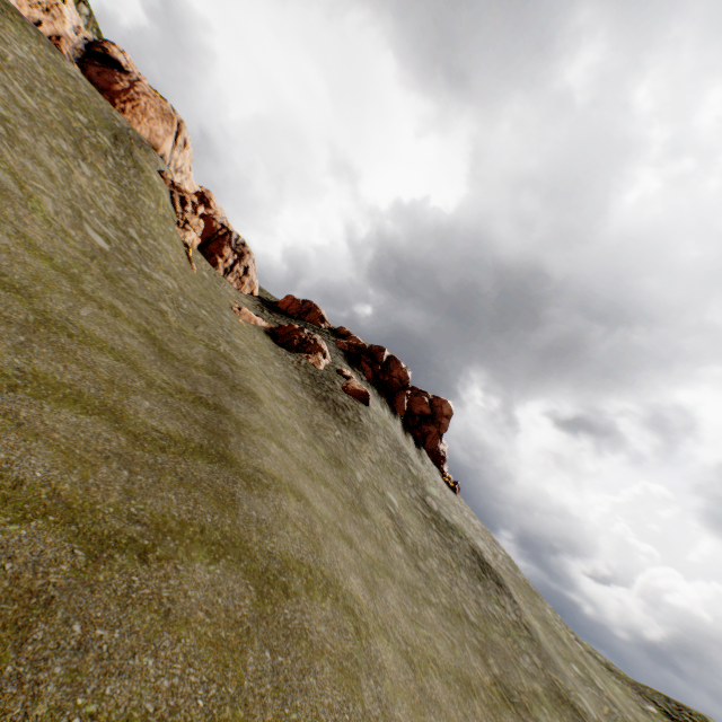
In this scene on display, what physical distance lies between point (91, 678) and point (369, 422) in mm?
24827

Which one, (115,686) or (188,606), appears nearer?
(115,686)

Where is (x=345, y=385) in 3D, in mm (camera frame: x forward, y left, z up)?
(31359, 1323, -2107)

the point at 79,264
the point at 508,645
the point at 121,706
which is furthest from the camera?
the point at 508,645

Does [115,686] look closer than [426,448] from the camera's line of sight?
Yes

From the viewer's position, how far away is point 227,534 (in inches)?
298

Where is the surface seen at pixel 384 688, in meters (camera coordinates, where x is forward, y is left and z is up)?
(7.90, -0.51, -7.17)

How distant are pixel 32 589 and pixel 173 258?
2408cm

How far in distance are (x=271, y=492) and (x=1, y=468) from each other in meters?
5.78

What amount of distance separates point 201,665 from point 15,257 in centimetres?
1182

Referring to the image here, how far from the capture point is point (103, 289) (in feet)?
44.5

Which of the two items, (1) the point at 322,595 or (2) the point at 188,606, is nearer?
(2) the point at 188,606

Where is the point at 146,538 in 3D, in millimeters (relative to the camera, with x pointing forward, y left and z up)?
(6195, 3688, -3049)

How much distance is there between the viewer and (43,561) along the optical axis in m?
4.91

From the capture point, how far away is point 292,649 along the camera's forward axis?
6543 mm

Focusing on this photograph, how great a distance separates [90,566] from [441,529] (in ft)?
75.0

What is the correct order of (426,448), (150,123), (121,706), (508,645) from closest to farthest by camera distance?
(121,706) → (508,645) → (150,123) → (426,448)

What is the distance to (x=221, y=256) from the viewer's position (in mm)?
39500

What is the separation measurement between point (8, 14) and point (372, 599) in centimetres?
4167

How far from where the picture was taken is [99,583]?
5129 millimetres

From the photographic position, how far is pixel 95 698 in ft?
13.4

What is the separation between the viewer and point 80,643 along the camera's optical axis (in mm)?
4402

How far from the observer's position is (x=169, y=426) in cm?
961
